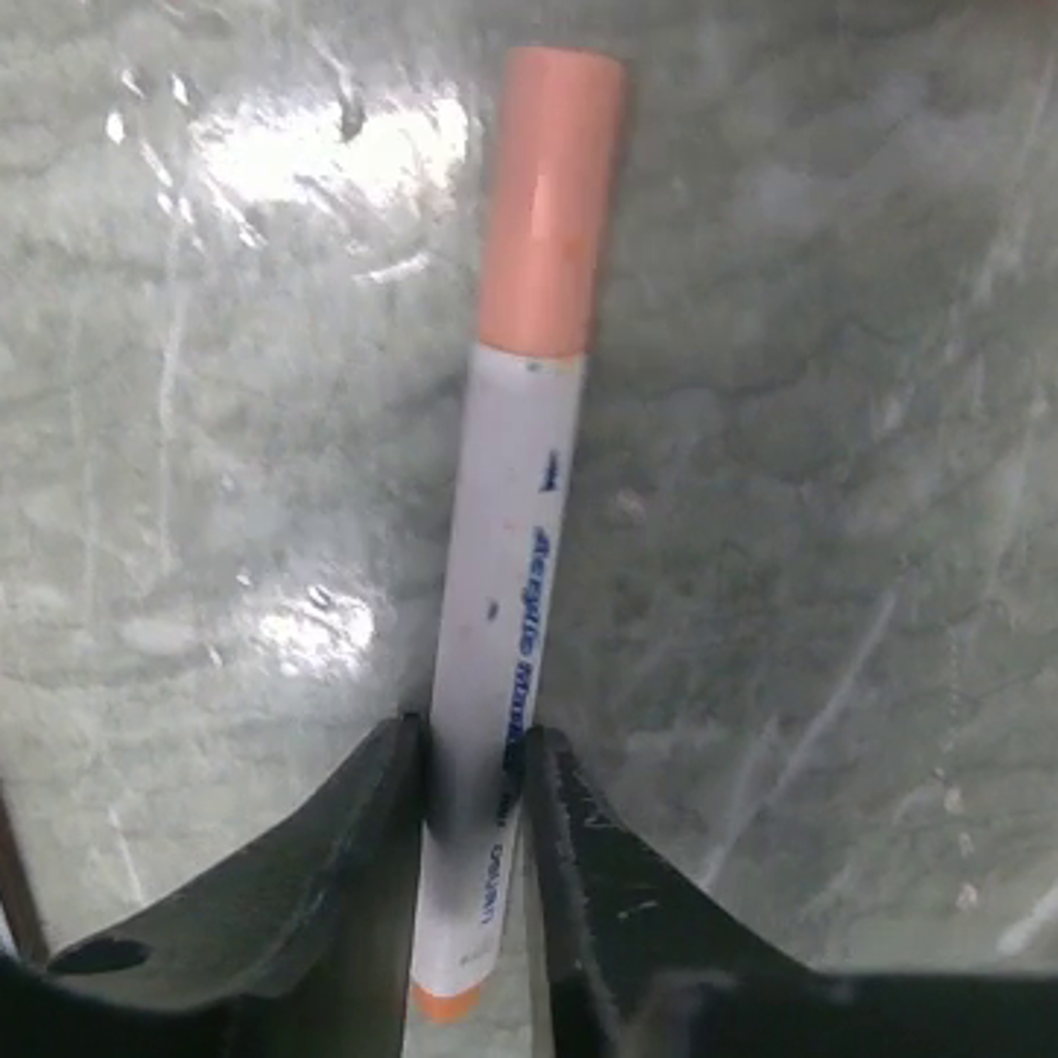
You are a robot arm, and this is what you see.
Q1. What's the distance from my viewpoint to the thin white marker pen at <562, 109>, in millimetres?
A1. Depth: 112 millimetres.

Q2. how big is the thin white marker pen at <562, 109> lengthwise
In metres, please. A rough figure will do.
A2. That's around 0.12 metres.

